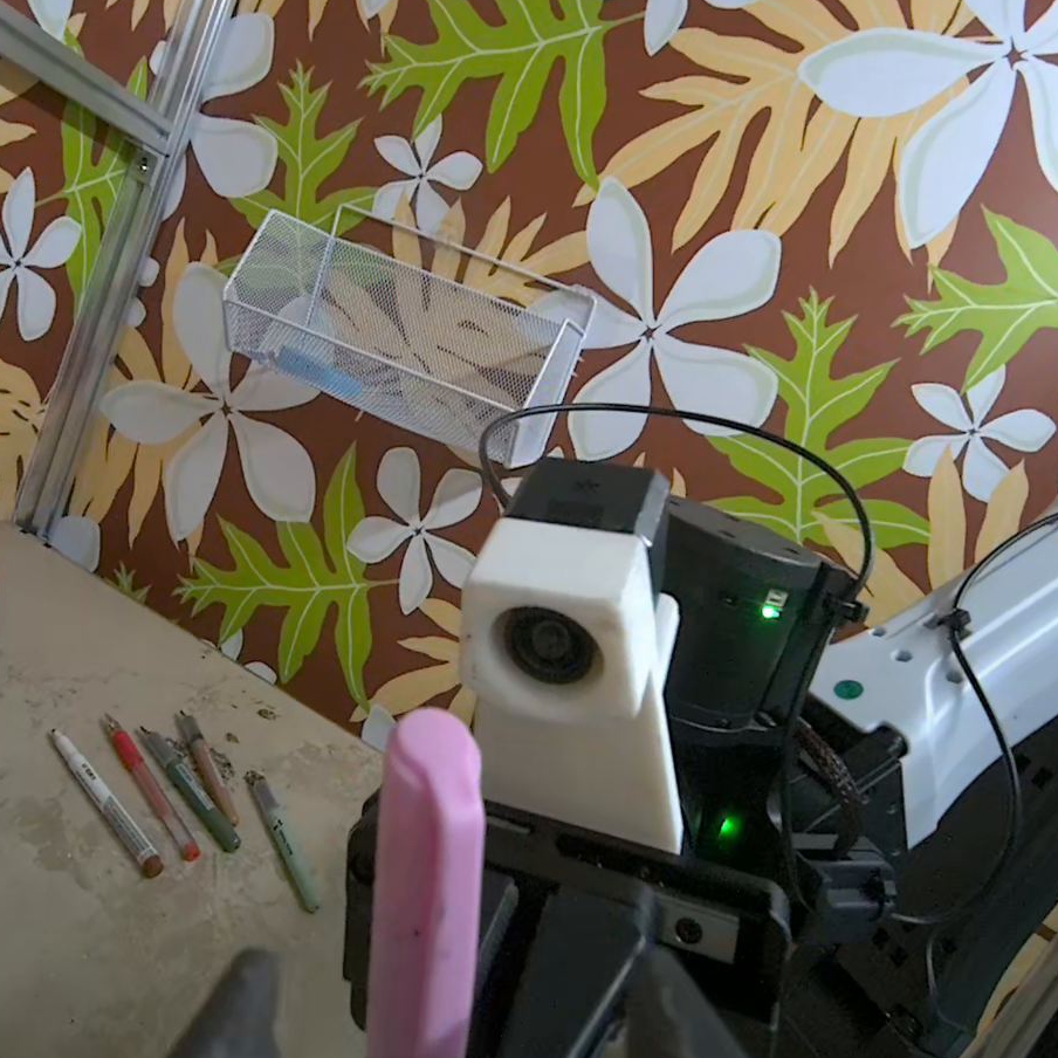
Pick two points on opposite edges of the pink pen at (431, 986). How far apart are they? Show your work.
Physical size ≈ 1.2 cm
Opposite edges: (369, 982), (473, 989)
Apparent size = √((473 − 369)² + (989 − 982)²) = 104 px
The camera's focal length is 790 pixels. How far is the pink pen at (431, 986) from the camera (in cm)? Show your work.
Distance from the camera = focal length × physical size / apparent size = 790 × 1.2 / 104 = 9.1 cm
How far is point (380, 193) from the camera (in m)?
0.73
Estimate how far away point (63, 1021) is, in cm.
35.4
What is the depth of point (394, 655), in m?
0.78
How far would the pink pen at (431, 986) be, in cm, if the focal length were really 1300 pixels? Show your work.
Distance from the camera = focal length × physical size / apparent size = 1300 × 1.2 / 104 = 15.0 cm
